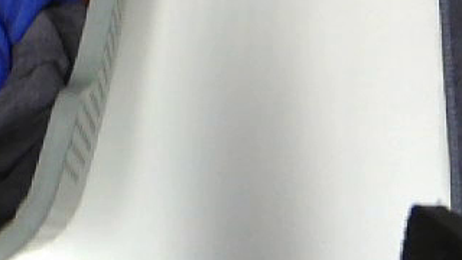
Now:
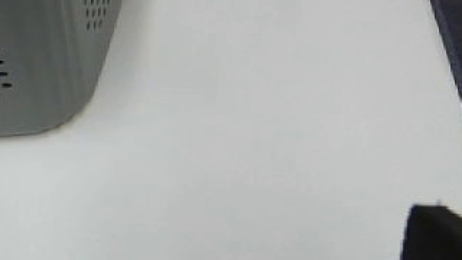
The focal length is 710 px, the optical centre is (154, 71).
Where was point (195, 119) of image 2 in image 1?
[184, 240]
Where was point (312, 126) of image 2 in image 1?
[300, 256]
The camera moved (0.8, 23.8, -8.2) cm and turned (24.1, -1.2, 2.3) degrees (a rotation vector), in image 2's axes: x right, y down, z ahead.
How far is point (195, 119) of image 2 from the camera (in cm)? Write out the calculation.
Same point in image 1: (184, 240)
Lens distortion: small
With the camera's turn undone = (184, 240) rotated by (-24.1, 1.2, -2.3) degrees = (223, 614)
Disparity in y = 614 − 119 = 495 px
Pixels from centre = 614 − 71 = 543 px
Depth = (focal length × move down − pixels from centre × move ahead) / disparity = (710 × 23.8 − 543 × (-8.2)) / 495 = (16898 − (-4452.6)) / 495 = 21350.6 / 495 = 43.1 cm
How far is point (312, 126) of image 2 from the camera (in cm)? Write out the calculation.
Same point in image 1: (300, 256)
Lens distortion: small
With the camera's turn undone = (300, 256) rotated by (-24.1, 1.2, -2.3) degrees = (369, 633)
Disparity in y = 633 − 126 = 507 px
Pixels from centre = 633 − 71 = 562 px
Depth = (focal length × move down − pixels from centre × move ahead) / disparity = (710 × 23.8 − 562 × (-8.2)) / 507 = (16898 − (-4608.4)) / 507 = 21506.4 / 507 = 42.4 cm
